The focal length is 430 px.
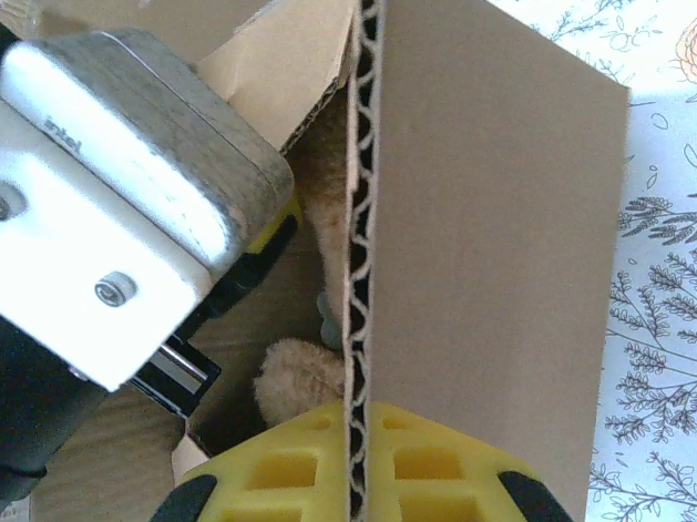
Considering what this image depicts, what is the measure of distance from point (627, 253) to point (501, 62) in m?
0.153

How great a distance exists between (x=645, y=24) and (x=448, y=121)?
198 millimetres

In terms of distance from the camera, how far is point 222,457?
0.070m

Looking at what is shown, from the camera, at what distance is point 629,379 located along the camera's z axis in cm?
22.6

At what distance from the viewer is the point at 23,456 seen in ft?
0.354

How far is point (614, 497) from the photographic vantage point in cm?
22.6

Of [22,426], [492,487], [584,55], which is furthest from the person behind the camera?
[584,55]

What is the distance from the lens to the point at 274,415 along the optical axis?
17.9cm

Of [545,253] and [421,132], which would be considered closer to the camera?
[421,132]

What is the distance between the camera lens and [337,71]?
11.1 centimetres

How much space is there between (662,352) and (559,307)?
9.9cm

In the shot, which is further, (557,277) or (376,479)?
(557,277)

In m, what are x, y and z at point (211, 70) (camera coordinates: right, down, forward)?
(-0.053, -0.073, 0.165)

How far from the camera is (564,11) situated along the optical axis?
0.870ft

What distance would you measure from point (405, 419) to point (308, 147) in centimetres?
11.1

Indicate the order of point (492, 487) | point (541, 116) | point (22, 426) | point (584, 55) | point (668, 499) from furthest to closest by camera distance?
point (584, 55)
point (668, 499)
point (541, 116)
point (22, 426)
point (492, 487)

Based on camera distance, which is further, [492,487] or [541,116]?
[541,116]

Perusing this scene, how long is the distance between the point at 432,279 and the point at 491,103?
6.0 cm

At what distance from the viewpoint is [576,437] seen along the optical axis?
0.596 feet

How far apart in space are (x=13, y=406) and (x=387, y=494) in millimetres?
96

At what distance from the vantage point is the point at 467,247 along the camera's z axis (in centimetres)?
12.9

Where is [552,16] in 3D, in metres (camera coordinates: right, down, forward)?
(0.130, -0.156, 0.270)

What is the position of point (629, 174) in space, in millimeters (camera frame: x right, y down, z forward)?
(155, -47, 234)
